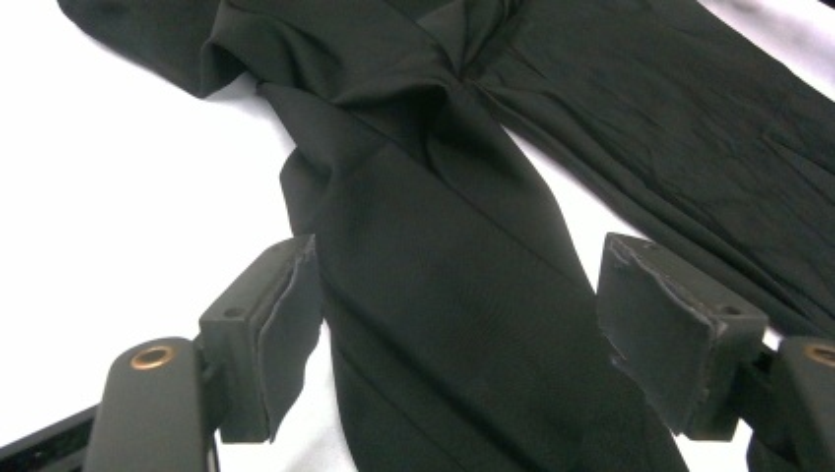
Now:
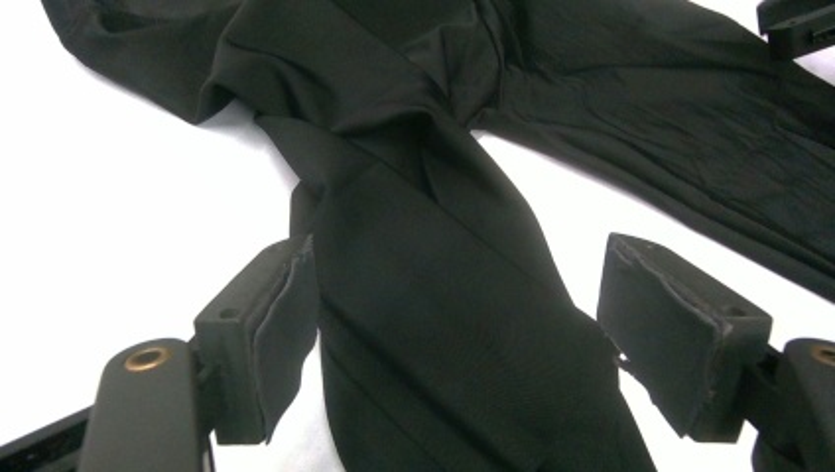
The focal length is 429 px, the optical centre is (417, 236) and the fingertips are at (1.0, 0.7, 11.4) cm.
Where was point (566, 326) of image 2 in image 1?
[590, 318]
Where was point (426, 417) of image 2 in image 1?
[444, 416]
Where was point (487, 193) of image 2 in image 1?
[503, 175]
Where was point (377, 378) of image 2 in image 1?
[392, 373]
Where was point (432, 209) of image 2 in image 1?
[447, 194]
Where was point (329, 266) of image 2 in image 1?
[341, 251]
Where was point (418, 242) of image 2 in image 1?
[435, 229]
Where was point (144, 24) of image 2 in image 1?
out of view
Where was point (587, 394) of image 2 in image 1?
[615, 393]
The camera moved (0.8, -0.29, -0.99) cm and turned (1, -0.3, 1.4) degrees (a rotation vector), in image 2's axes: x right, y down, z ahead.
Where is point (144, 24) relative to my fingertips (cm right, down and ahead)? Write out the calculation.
Same point in image 1: out of view, so can't triangulate
Depth ≈ 21.2 cm
Right of the camera ≈ -13.7 cm
Down from the camera ≈ -10.6 cm
Offset = (right, down, depth) - fingertips = (-13.7, -10.6, 21.2) - (1.0, 0.7, 11.4) = (-14.7, -11.3, 9.8) cm
If I closed now, would that point be between the fingertips? no
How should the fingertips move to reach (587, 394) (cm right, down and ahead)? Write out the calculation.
Same point in image 1: (615, 393)
Lens distortion: small
With the camera's turn undone = (615, 393) rotated by (-1, 0.3, -1.4) degrees = (623, 397)
Shift in x = 623 - 587 = 36 px
Pixels from centre = 623 - 417 = 206 px
Depth = (focal length · move right - pixels from centre · move ahead) / shift = (429 · 0.8 - 206 · (-0.99)) / 36 = (343.2 - (-203.94)) / 36 = 547.14 / 36 = 15.2 cm
Right of the camera = (x - centre x) · depth / focal length = (587 - 417) · 15.2 / 429 = 6.0 cm
Down from the camera = (y - centre y) · depth / focal length = (394 - 236) · 15.2 / 429 = 5.6 cm
Offset = (right, down, depth) - fingertips = (6.0, 5.6, 15.2) - (1.0, 0.7, 11.4) = (5.0, 4.9, 3.8) cm
If I closed now, would that point be between the fingertips? no
